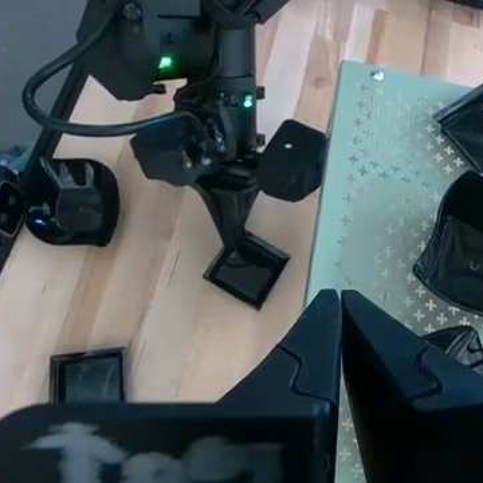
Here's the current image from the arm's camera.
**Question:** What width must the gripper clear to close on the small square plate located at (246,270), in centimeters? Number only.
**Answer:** 5.9

